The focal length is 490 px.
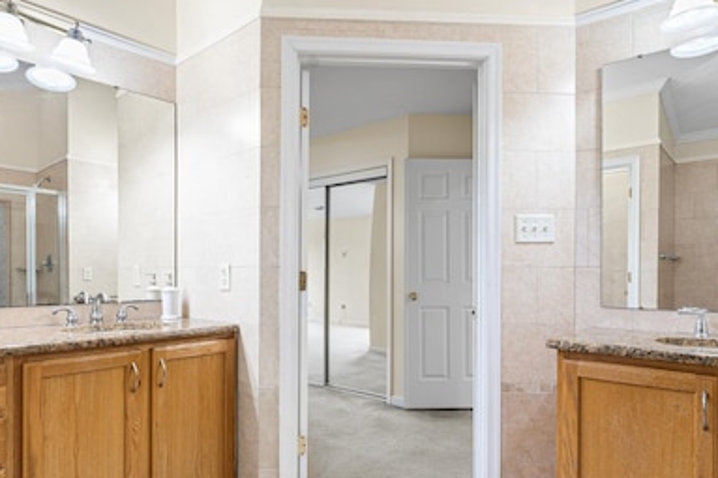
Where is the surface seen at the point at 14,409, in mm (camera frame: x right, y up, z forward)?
(-1052, -523, 1434)

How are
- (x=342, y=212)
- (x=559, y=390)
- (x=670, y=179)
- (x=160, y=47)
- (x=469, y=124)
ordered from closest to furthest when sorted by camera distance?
(x=559, y=390), (x=670, y=179), (x=160, y=47), (x=469, y=124), (x=342, y=212)

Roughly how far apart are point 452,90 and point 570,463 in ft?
9.47

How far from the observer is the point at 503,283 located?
2067 millimetres

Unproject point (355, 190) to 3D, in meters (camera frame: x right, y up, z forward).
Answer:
(-0.07, 0.73, 7.79)

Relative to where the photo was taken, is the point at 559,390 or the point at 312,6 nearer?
the point at 559,390

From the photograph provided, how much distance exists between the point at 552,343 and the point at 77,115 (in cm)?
219

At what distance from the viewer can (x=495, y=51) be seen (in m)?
2.14

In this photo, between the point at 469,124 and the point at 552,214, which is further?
the point at 469,124

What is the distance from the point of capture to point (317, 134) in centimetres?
485

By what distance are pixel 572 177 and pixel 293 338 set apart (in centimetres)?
137

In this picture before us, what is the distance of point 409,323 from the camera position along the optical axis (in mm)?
4068

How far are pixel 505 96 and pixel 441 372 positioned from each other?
2.58 m

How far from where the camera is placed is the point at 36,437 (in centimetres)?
147

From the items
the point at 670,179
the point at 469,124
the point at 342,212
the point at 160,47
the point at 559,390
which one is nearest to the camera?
the point at 559,390

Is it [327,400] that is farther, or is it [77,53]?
[327,400]

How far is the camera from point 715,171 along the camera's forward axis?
1.95 meters

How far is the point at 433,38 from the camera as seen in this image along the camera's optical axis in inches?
84.1

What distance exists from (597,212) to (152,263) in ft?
6.69

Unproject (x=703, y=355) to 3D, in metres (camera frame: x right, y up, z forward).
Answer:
(0.95, -0.33, 1.35)

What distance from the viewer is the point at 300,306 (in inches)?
84.5

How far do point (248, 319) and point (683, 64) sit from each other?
2020mm

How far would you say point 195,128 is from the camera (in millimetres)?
2379
